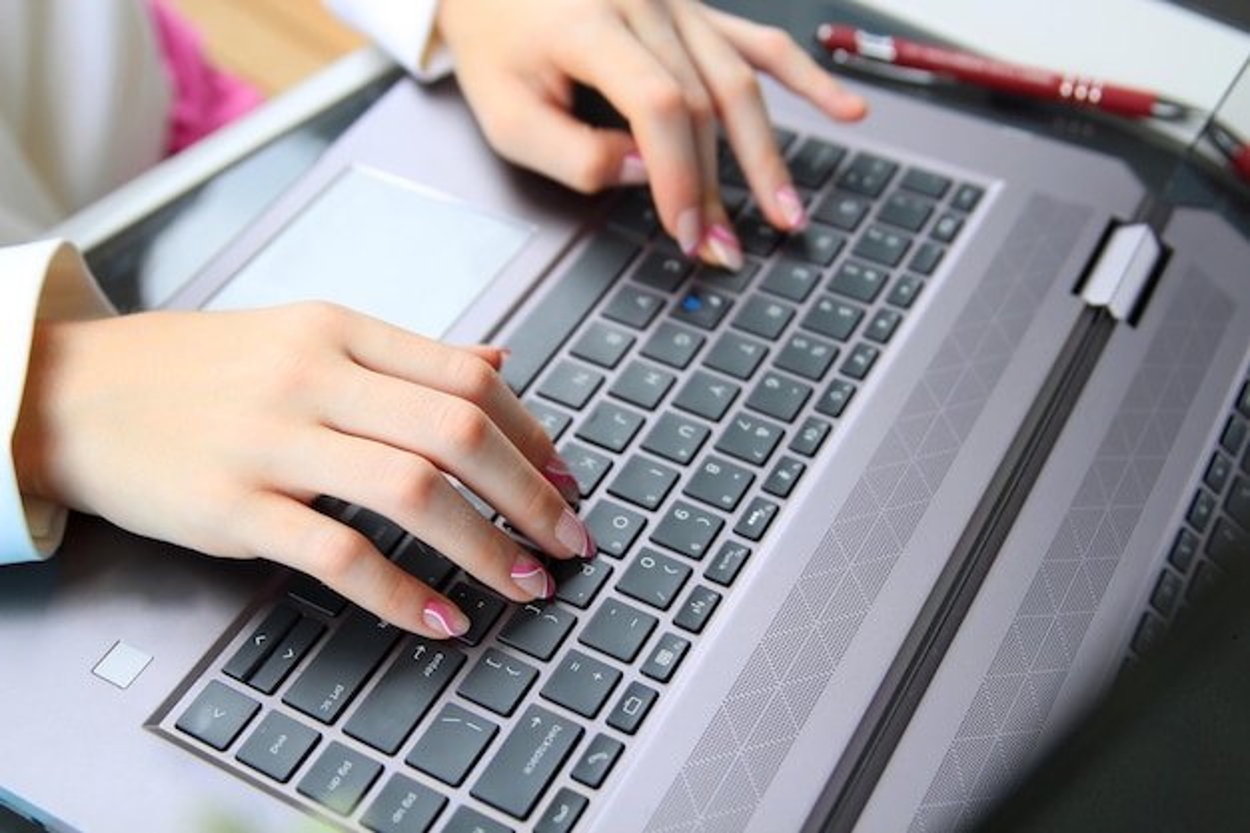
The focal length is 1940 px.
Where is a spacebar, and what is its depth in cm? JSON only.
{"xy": [564, 308], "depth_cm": 56.4}
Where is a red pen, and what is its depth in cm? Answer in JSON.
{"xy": [997, 72], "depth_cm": 62.7}
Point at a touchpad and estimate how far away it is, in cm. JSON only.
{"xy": [380, 254], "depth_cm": 57.8}
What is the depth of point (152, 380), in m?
0.516
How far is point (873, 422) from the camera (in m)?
0.535
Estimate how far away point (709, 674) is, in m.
0.484
